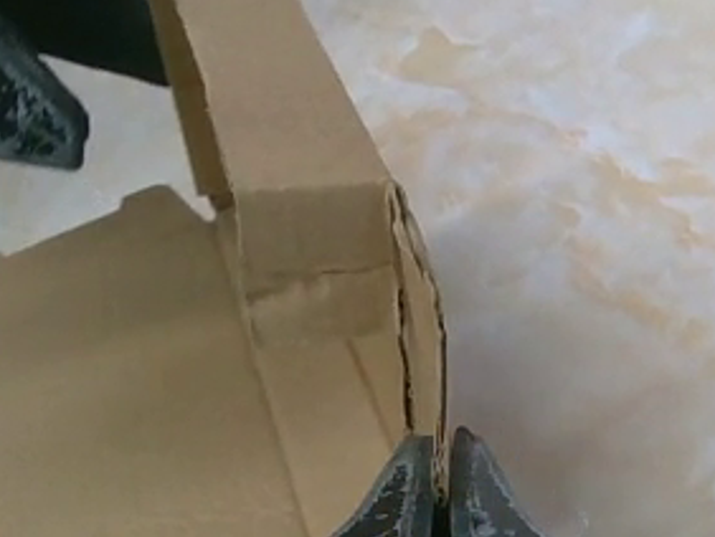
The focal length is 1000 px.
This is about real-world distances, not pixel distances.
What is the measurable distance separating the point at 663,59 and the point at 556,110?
41 mm

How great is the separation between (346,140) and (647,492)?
142 millimetres

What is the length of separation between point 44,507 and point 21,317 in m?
0.070

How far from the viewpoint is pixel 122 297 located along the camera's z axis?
278mm

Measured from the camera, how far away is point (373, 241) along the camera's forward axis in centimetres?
14.9

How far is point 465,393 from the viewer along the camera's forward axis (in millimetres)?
290

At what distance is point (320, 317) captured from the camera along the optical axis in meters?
0.147

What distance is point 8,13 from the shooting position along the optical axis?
274 millimetres

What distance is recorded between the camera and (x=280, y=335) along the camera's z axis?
14.6cm

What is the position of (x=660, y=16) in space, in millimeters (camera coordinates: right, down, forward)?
(111, -93, 360)

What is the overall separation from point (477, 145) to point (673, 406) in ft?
0.429

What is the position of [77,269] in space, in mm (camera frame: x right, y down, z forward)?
(-78, 1, 291)

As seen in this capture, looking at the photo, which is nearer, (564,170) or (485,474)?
(485,474)

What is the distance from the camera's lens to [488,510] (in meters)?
0.109

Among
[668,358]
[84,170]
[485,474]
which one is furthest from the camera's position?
[84,170]

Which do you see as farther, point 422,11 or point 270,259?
point 422,11

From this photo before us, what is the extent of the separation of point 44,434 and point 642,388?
0.155 metres

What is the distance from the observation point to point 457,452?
135 mm

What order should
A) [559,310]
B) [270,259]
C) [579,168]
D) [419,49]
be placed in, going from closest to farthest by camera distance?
1. [270,259]
2. [559,310]
3. [579,168]
4. [419,49]

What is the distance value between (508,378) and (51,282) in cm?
13.2

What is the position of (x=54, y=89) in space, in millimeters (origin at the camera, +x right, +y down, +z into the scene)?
(-62, -37, 217)

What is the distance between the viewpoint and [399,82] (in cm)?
39.3
